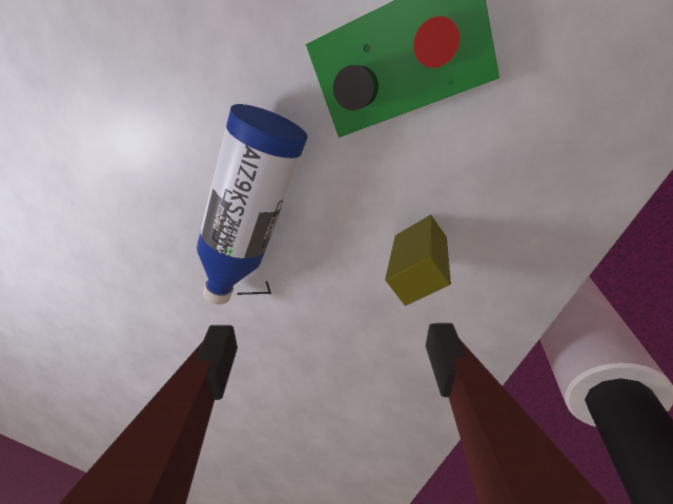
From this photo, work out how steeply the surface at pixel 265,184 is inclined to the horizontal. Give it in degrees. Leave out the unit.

39

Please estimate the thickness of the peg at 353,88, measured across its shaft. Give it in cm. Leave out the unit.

3.0

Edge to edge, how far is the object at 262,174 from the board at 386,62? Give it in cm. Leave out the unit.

2.4

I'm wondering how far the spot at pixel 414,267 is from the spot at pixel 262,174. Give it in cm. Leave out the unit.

14.0

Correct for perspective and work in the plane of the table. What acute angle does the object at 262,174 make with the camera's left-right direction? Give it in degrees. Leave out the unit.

66

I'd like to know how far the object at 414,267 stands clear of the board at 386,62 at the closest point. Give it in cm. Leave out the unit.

9.3

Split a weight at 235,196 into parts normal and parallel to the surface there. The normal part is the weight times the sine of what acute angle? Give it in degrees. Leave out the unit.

88

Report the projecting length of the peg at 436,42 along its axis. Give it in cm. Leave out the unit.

1.1

